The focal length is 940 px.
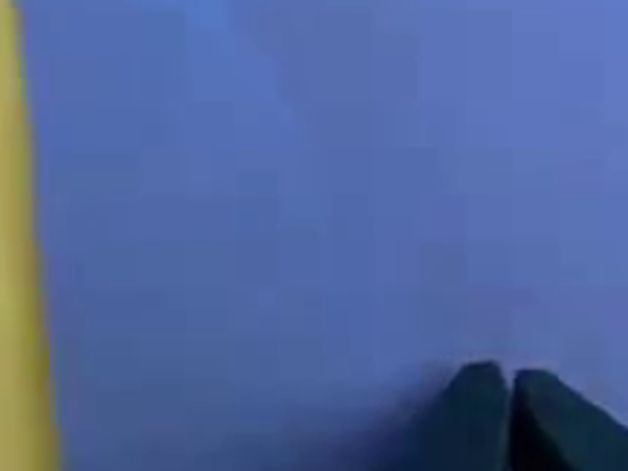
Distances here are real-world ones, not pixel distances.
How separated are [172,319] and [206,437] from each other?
0.045ft

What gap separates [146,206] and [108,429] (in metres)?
0.024

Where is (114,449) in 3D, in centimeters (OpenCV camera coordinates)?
(-2.1, 2.3, 10.4)

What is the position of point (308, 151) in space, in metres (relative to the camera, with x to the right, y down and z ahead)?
(0.000, -0.009, 0.107)

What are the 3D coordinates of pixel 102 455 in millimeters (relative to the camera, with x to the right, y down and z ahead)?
(-22, 24, 104)

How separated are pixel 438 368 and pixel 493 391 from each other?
0.012 m

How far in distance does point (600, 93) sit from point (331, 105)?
32 mm

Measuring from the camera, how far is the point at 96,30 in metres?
0.107

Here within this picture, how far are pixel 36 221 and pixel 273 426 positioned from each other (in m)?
0.034

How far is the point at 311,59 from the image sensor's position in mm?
108

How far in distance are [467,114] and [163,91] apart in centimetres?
3.4

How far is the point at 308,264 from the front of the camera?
0.349 feet

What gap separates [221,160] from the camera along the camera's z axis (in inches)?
4.21

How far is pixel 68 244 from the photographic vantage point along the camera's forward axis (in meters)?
0.105

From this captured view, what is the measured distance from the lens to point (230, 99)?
107 mm

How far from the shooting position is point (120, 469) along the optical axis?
0.340 ft

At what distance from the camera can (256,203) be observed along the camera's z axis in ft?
0.350

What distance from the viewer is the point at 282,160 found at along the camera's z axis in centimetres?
10.7
